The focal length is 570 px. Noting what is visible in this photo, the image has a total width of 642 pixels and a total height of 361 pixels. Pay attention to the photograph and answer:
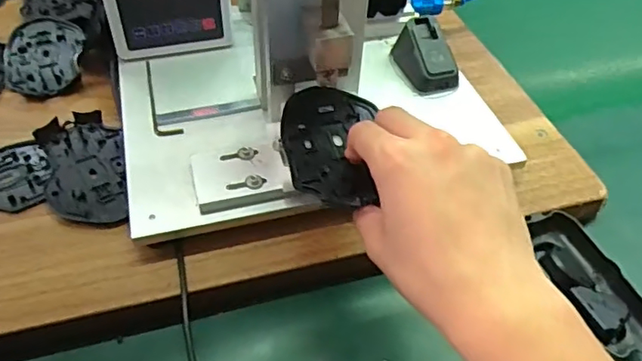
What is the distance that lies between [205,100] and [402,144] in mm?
248

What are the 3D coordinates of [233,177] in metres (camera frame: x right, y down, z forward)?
(-0.064, -0.002, 0.414)

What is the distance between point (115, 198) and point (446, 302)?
0.893ft

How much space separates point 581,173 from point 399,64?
177 mm

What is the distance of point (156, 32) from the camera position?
506 mm

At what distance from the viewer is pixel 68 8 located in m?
0.602

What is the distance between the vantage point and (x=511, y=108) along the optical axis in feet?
1.728

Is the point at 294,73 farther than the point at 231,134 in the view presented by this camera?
No

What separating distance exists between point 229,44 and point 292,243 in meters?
0.225

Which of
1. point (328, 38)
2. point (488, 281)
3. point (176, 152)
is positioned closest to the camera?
point (488, 281)

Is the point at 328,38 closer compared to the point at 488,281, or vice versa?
the point at 488,281

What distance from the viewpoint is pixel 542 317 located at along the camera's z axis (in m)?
0.260

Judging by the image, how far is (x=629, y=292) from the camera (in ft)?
1.339

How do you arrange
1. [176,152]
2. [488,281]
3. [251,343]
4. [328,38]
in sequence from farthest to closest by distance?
[176,152], [251,343], [328,38], [488,281]

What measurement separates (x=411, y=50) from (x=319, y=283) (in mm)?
222

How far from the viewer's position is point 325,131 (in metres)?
0.401

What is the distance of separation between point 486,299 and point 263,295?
0.612 ft

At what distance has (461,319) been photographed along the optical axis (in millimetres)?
269

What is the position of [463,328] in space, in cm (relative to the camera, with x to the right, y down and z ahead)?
(6.5, 6.8, 26.8)

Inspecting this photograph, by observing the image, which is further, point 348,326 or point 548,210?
point 548,210

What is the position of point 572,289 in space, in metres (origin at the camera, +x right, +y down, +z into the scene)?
(0.173, 0.075, 0.403)

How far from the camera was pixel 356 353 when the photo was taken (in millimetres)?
395

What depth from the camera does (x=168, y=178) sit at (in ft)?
1.385
